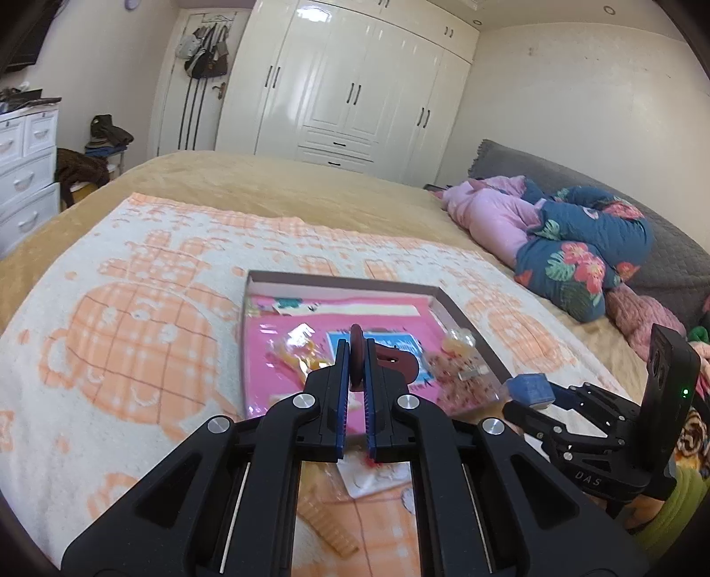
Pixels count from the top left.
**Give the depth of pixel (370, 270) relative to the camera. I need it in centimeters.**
Somewhere near 49.3 centimeters.

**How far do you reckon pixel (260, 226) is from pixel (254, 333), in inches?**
Roughly 12.2 inches in a straight line.

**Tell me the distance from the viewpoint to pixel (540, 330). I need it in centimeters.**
48.3 centimeters.

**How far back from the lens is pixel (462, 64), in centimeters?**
About 214.4 centimeters.

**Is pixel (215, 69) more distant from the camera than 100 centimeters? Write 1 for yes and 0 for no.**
1

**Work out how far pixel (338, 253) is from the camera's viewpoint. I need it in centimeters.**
Approximately 51.2 centimeters.

